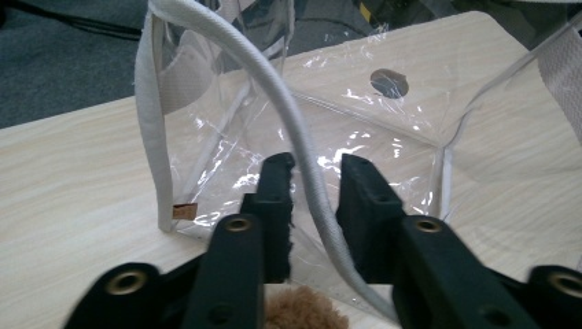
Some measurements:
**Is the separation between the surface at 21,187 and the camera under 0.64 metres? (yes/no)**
Yes

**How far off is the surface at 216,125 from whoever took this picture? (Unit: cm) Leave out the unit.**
31.7

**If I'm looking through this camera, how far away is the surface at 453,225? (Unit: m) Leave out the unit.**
0.295

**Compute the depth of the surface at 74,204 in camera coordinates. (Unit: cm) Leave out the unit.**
26.5

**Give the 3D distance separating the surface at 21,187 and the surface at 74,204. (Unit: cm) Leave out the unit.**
5.2

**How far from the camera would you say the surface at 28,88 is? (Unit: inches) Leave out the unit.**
41.7

